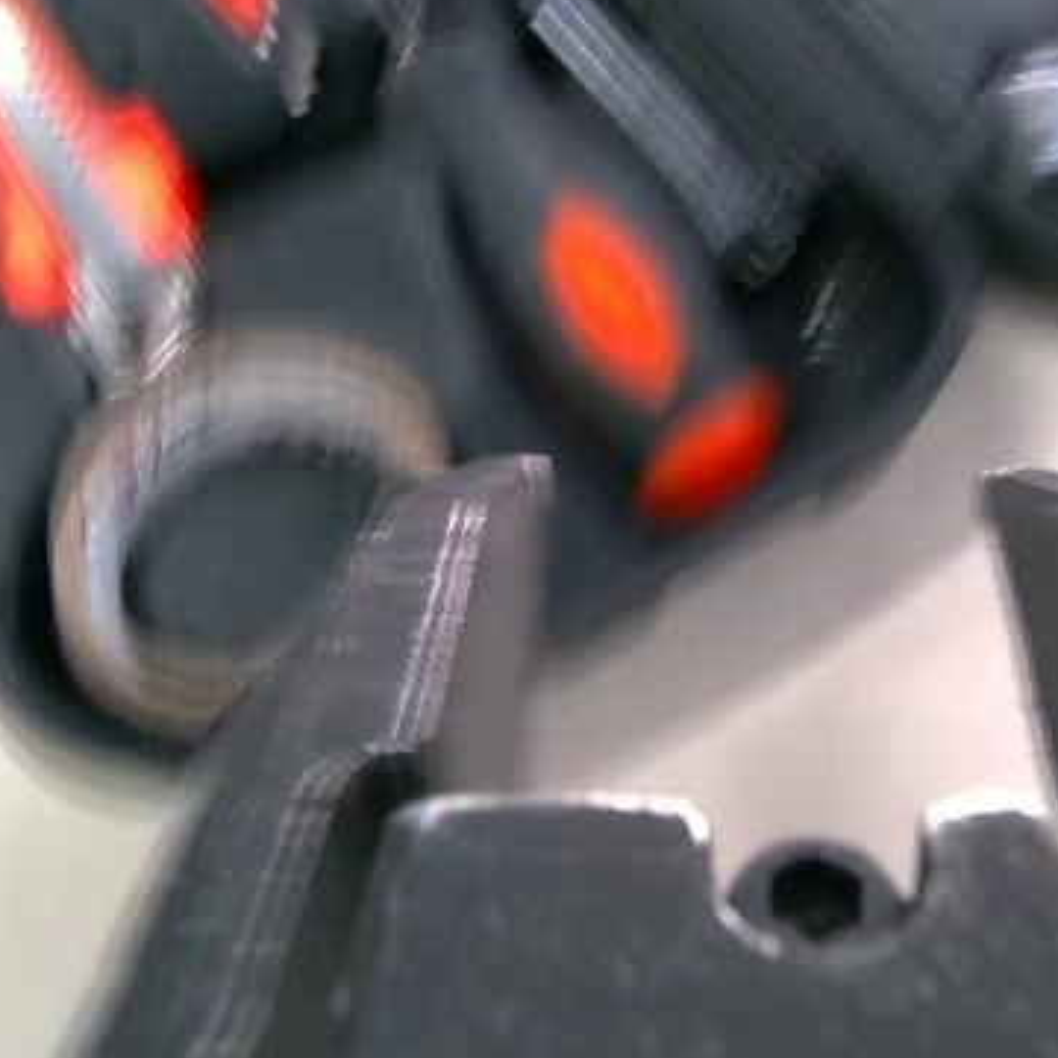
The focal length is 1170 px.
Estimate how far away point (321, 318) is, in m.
0.180
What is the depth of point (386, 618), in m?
0.070
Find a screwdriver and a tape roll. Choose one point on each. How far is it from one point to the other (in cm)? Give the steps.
Screwdriver: at (601, 286), depth ≈ 17.5 cm
Tape roll: at (248, 395), depth ≈ 17.2 cm
Difference across the image ≈ 5.5 cm
Depth difference = 17.5 - 17.2 = 0.3 cm
Straight-line distance = √(difference across the image² + depth difference²) = √(5.5² + 0.3²) = 5.5 cm
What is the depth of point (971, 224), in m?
0.188
